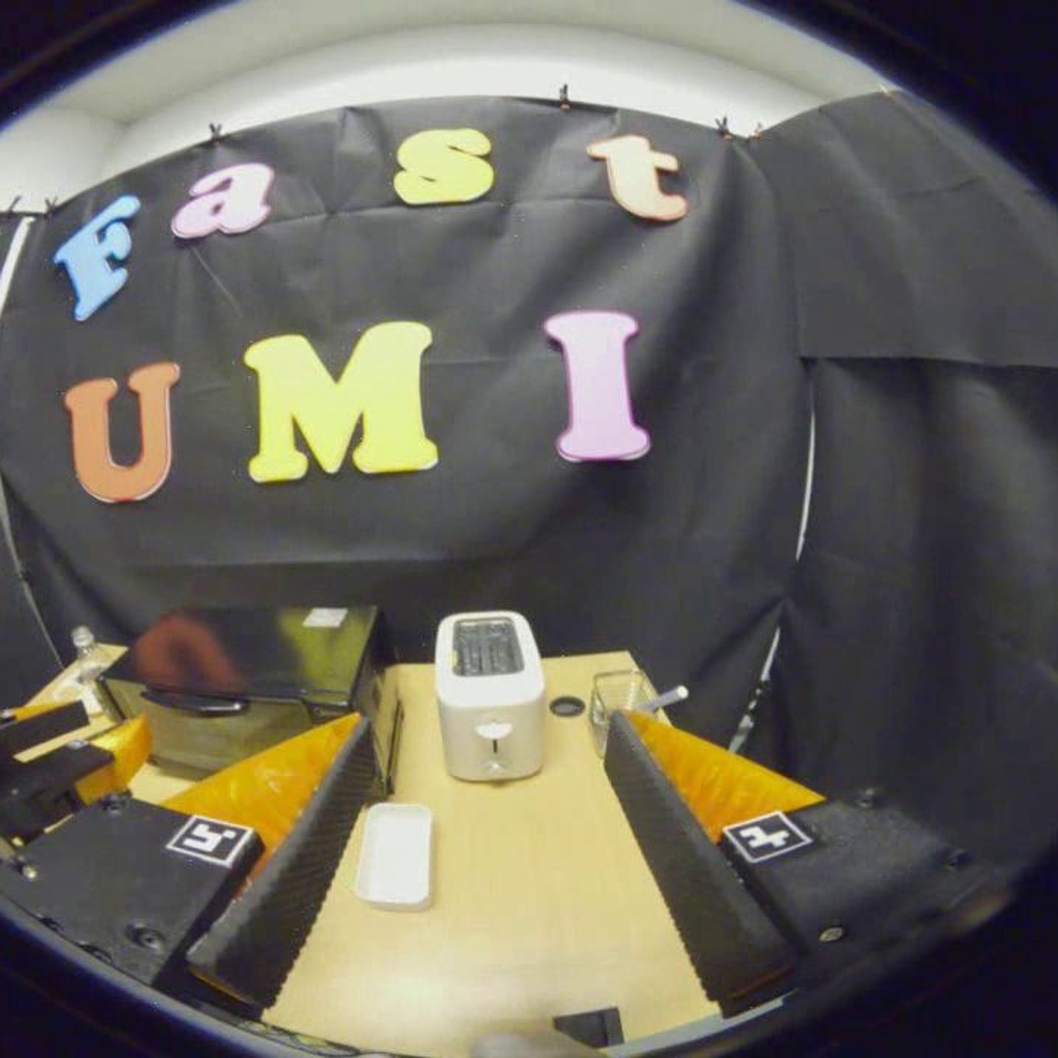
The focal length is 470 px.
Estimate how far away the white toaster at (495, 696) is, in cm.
50.0
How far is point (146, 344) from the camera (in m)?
0.729
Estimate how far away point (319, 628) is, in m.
0.574
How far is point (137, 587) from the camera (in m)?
0.864
